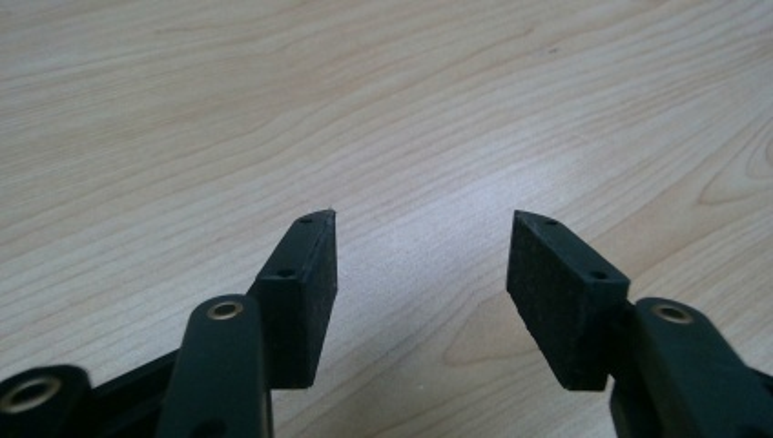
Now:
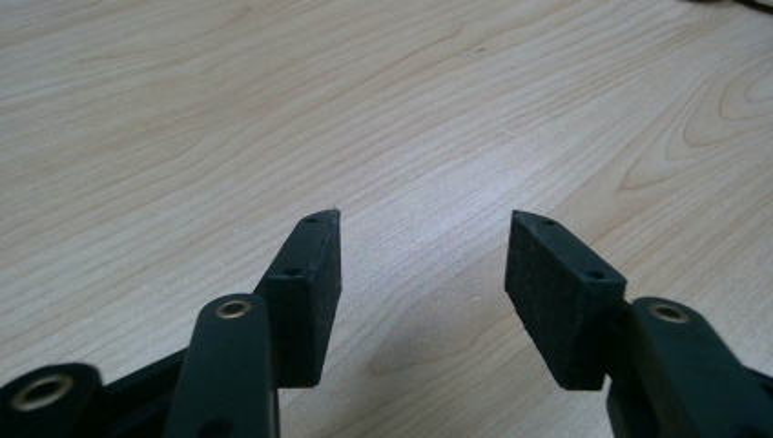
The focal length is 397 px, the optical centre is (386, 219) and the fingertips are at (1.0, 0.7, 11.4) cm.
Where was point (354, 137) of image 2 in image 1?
[426, 128]
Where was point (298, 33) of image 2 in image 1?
[369, 20]
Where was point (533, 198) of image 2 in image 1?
[606, 204]
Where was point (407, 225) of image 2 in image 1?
[480, 220]
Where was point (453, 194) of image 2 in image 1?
[526, 193]
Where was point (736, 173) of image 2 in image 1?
out of view
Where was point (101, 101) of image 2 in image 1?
[176, 72]
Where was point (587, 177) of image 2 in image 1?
[664, 189]
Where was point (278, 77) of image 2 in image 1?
[349, 62]
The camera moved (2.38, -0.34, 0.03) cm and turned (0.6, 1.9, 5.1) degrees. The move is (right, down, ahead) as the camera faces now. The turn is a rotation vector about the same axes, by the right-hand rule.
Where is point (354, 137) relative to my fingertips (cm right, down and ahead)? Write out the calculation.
In image 1: (426, 128)
Lens distortion: small
Without the rotation = (426, 128) rotated by (-0.6, -1.9, -5.1) degrees = (405, 130)
Shift in x = 405 - 354 = 51 px
Pixels from centre = 405 - 386 = 19 px
Depth = (focal length · move right - pixels from centre · move ahead) / shift = (397 · 2.38 - 19 · 0.03) / 51 = (944.86 - 0.57) / 51 = 944.29 / 51 = 18.5 cm
Right of the camera = (x - centre x) · depth / focal length = (354 - 386) · 18.5 / 397 = -1.5 cm
Down from the camera = (y - centre y) · depth / focal length = (137 - 219) · 18.5 / 397 = -3.8 cm
From the fingertips = (right, down, depth) - fingertips = (-1.5, -3.8, 18.5) - (1.0, 0.7, 11.4) = (-2.5, -4.5, 7.1) cm
Would the fingertips close on that exact spot? no
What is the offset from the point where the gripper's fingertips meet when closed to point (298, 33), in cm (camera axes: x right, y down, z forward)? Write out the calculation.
In image 1: (369, 20)
Lens distortion: small
Without the rotation = (369, 20) rotated by (-0.6, -1.9, -5.1) degrees = (339, 28)
Shift in x = 339 - 298 = 41 px
Pixels from centre = 339 - 386 = -47 px
Depth = (focal length · move right - pixels from centre · move ahead) / shift = (397 · 2.38 - (-47) · 0.03) / 41 = (944.86 - (-1.41)) / 41 = 946.27 / 41 = 23.1 cm
Right of the camera = (x - centre x) · depth / focal length = (298 - 386) · 23.1 / 397 = -5.1 cm
Down from the camera = (y - centre y) · depth / focal length = (33 - 219) · 23.1 / 397 = -10.8 cm
From the fingertips = (right, down, depth) - fingertips = (-5.1, -10.8, 23.1) - (1.0, 0.7, 11.4) = (-6.1, -11.5, 11.7) cm
Would the fingertips close on that exact spot? no
